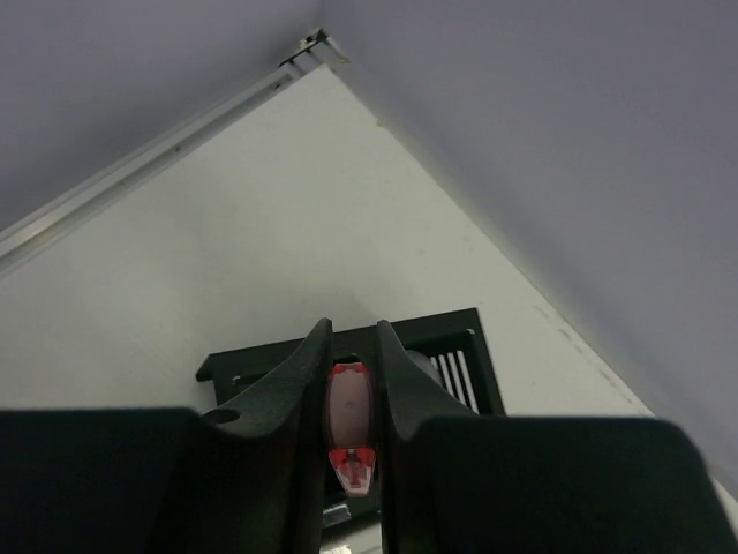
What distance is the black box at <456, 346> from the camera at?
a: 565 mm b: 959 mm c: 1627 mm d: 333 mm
d: 333 mm
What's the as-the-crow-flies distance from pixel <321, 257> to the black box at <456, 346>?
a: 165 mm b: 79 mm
a: 165 mm
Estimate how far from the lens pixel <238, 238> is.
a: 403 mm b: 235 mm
a: 403 mm
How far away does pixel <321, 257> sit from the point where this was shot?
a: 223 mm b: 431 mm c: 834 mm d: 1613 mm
b: 431 mm
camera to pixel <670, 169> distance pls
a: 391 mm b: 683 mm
a: 391 mm
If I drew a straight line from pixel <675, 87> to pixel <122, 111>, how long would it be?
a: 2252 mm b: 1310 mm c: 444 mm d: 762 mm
c: 444 mm
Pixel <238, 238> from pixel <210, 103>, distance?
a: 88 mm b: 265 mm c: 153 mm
c: 153 mm
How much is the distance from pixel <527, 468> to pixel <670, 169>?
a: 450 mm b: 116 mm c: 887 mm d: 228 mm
a: 450 mm
